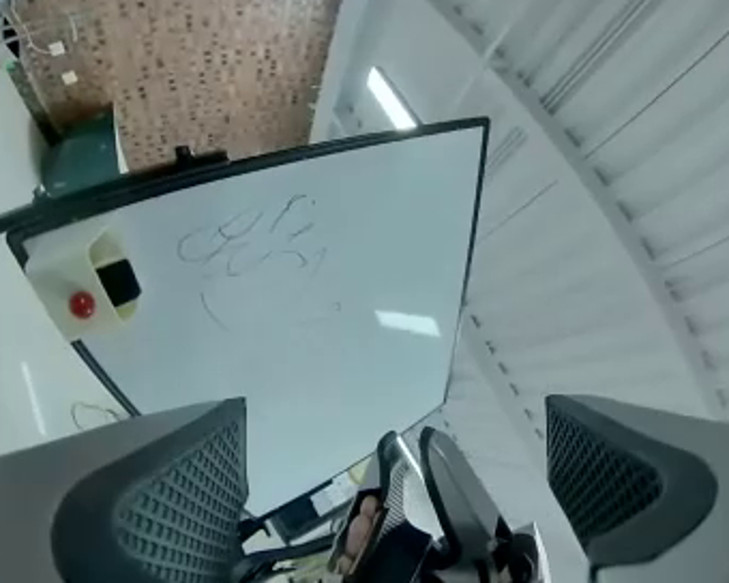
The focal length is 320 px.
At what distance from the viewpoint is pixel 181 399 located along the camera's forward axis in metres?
0.614

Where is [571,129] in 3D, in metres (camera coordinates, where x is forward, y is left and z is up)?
(1.455, -1.175, 0.899)

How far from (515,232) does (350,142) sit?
2000 mm

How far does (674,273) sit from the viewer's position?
4.190ft

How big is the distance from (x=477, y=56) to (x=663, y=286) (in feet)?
5.658

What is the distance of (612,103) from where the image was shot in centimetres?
119.0

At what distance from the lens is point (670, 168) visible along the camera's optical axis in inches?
42.92

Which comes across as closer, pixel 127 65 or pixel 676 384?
pixel 676 384

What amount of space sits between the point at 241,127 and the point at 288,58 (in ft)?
2.829

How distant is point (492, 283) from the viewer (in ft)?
8.543

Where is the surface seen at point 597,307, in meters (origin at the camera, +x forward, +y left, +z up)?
(1.796, -1.496, -0.153)

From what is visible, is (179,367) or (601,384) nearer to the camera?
(179,367)

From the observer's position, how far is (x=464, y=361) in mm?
3273

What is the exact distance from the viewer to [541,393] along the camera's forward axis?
102.03 inches

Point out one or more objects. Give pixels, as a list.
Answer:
- box (69, 279)

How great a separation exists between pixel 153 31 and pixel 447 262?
8.034 feet

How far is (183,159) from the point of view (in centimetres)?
38.7

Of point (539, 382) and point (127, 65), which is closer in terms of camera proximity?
point (127, 65)
